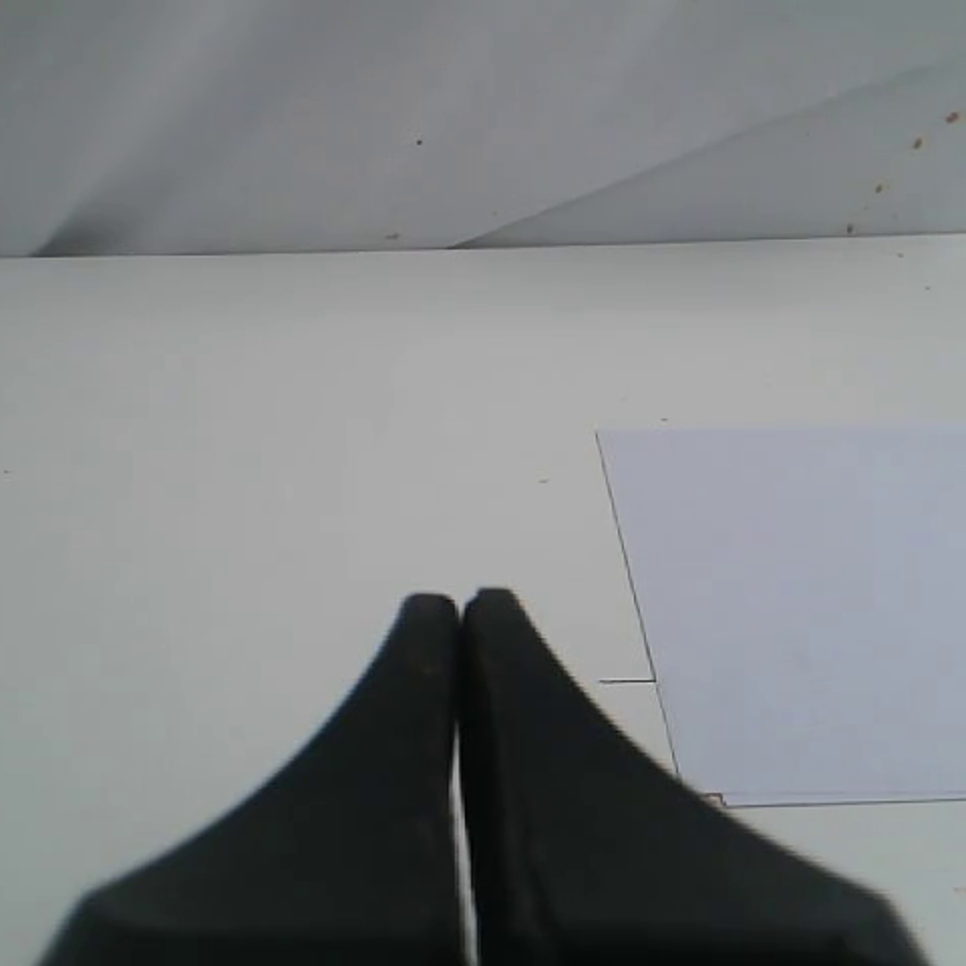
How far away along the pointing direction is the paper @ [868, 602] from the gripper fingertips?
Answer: Close to 0.243 meters.
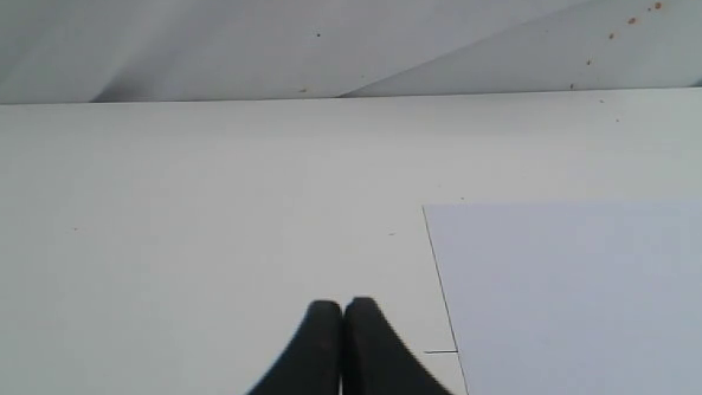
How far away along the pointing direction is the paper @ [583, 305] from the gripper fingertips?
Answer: Close to 0.243 meters.
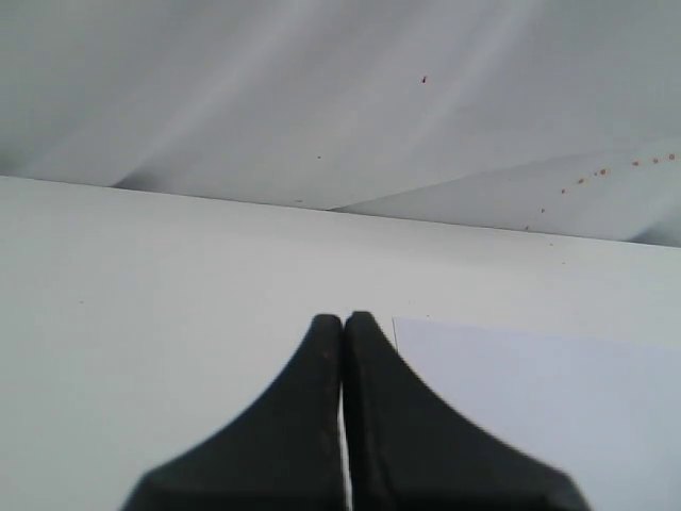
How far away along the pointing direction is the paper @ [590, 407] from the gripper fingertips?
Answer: Close to 0.251 meters.
